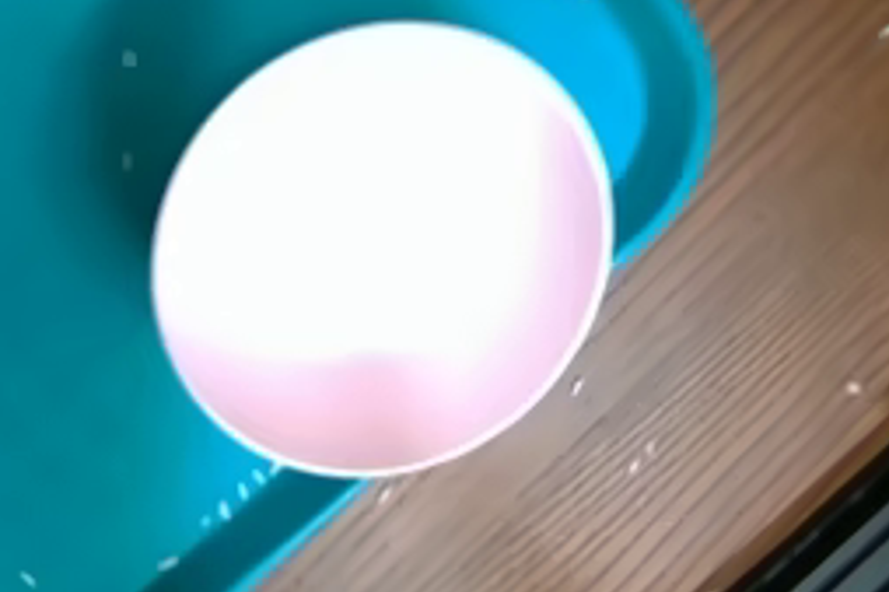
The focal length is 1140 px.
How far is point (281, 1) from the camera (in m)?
0.31
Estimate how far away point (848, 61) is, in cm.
37.7
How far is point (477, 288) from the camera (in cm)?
32.0
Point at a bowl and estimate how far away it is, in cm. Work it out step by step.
Pixel: (383, 222)
Edges: (214, 417), (550, 80)
Size in pixels = sqrt((550 - 214)^2 + (417 - 80)^2) = 476 px
Physical size ≈ 12.0 cm
Distance = focal length * physical size / size in pixels = 1140 * 12.0 / 476 = 28.7 cm
